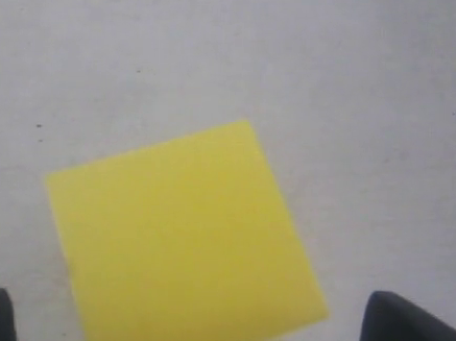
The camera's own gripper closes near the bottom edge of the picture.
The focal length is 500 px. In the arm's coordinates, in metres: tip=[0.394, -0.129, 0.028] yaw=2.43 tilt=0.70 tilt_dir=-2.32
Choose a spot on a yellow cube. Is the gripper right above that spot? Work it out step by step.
Yellow cube: at (191, 272)
Going straight down, the gripper lands at: (192, 334)
Offset right in the image ≈ -0.001 m
Offset up in the image ≈ 0.016 m
Image right, in the arm's axes = (cos(yaw), sin(yaw)) = (cos(2.43), sin(2.43)) = (-0.757, 0.653)
Image up, in the arm's axes = (-sin(yaw), cos(yaw)) = (-0.653, -0.757)
Move = offset right × image right + offset up × image up = -0.001 × (-0.757, 0.653) + 0.016 × (-0.653, -0.757) = (-0.010, -0.013) m
Goal = tip + move = (0.394, -0.129) + (-0.010, -0.013) = (0.384, -0.142) m
Length of the move = √((-0.010)² + (-0.013)²) = 0.016 m
Lined up (within 0.02 m)? 0.016 < 0.02, so yes
